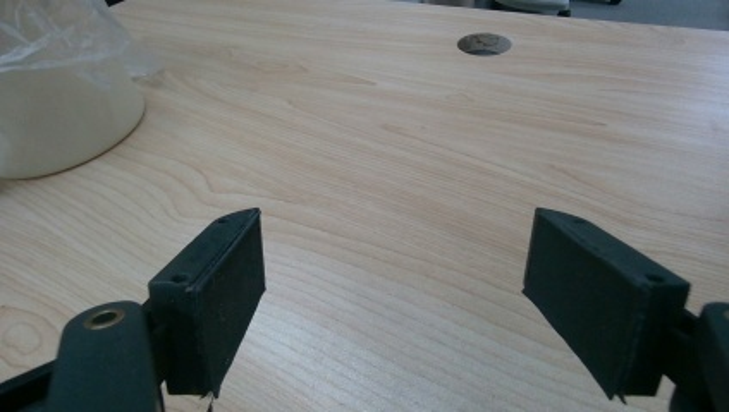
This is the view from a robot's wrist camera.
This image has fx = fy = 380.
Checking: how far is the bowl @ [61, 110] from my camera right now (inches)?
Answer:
9.8 inches
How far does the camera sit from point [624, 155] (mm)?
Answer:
229 millimetres
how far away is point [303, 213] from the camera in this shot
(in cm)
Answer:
22.2 centimetres
